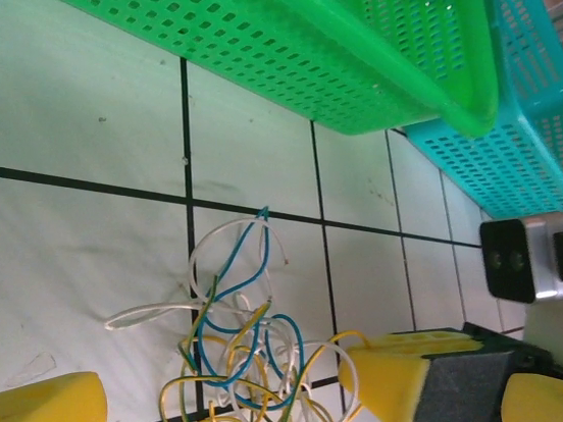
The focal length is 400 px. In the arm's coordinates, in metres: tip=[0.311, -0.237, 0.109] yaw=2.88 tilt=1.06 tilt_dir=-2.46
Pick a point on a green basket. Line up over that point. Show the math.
Green basket: pixel (395, 71)
Where the gripper would land: (121, 387)
Offset right in the picture ≈ 0.056 m
Offset up in the picture ≈ 0.128 m
Picture right, in the arm's axes = (cos(yaw), sin(yaw)) = (cos(2.88), sin(2.88)) = (-0.966, 0.259)
Picture up, in the arm's axes = (-sin(yaw), cos(yaw)) = (-0.259, -0.966)
Move = offset right · picture right + offset up · picture up = 0.056 · (-0.966, 0.259) + 0.128 · (-0.259, -0.966) = (-0.087, -0.109) m
New position = tip + move = (0.311, -0.237) + (-0.087, -0.109) = (0.224, -0.346) m
Distance to move = √((-0.087)² + (-0.109)²) = 0.139 m
Lined up to begin with (within 0.02 m)? 0.139 ≥ 0.02, so no
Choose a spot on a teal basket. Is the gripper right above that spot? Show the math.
Teal basket: pixel (533, 165)
Where the gripper would land: (121, 387)
Offset right in the picture ≈ 0.302 m
Offset up in the picture ≈ 0.185 m
Picture right, in the arm's axes = (cos(yaw), sin(yaw)) = (cos(2.88), sin(2.88)) = (-0.966, 0.259)
Picture up, in the arm's axes = (-sin(yaw), cos(yaw)) = (-0.259, -0.966)
Move = offset right · picture right + offset up · picture up = 0.302 · (-0.966, 0.259) + 0.185 · (-0.259, -0.966) = (-0.340, -0.100) m
New position = tip + move = (0.311, -0.237) + (-0.340, -0.100) = (-0.029, -0.337) m
Distance to move = √((-0.340)² + (-0.100)²) = 0.354 m
Lined up (within 0.02 m)? 0.354 ≥ 0.02, so no
